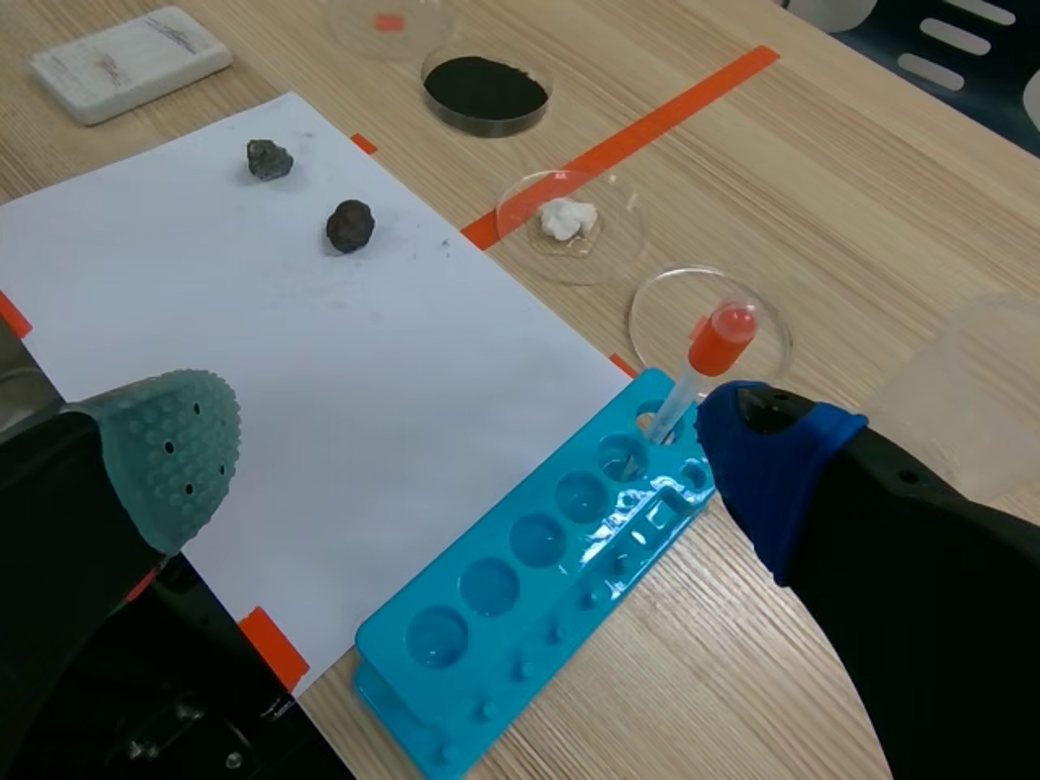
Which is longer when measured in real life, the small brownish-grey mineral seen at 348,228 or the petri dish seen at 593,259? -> The petri dish.
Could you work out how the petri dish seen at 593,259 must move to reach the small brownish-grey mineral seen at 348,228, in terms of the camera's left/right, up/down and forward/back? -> Left 13.5 cm, up 1.1 cm and back 3.1 cm.
